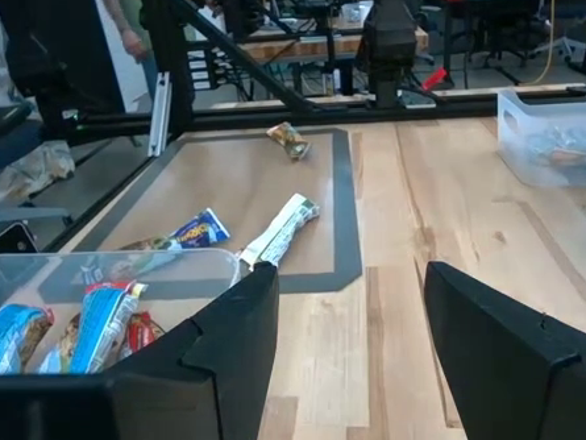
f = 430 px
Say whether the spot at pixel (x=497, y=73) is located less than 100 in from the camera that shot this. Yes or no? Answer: No
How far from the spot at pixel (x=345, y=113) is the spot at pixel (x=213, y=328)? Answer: ~28 in
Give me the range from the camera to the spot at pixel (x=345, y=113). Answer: ~29 in
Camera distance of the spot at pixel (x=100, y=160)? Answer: ~131 in
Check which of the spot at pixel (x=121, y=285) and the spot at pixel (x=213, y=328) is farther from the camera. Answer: The spot at pixel (x=121, y=285)
